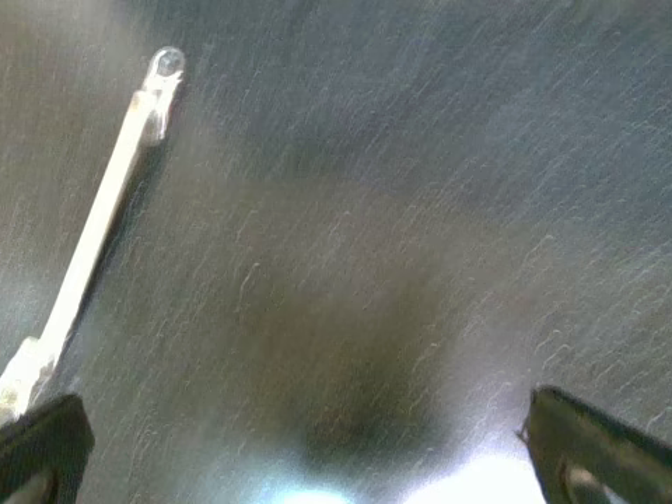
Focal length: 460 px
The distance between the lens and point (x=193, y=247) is 9.3 inches.
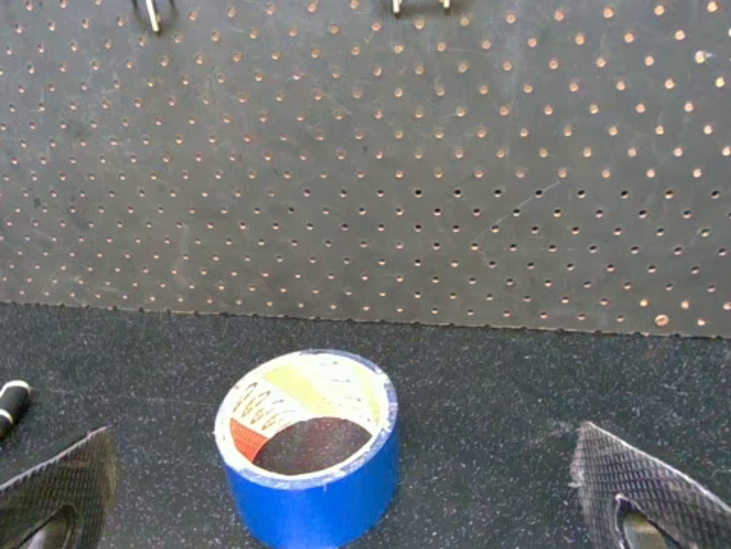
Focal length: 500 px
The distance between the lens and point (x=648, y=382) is 12.6 inches.
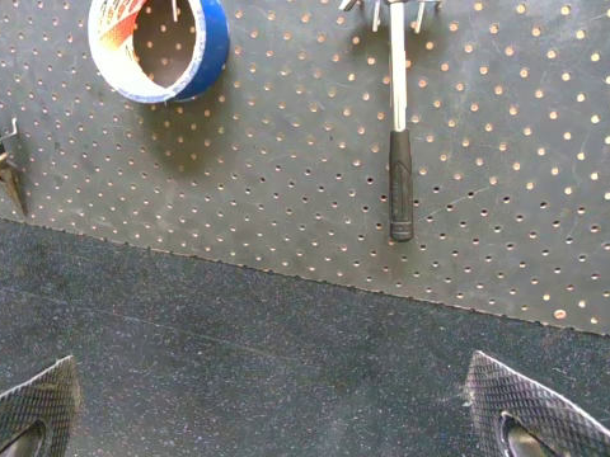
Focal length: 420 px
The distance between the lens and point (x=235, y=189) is 14.6 inches.
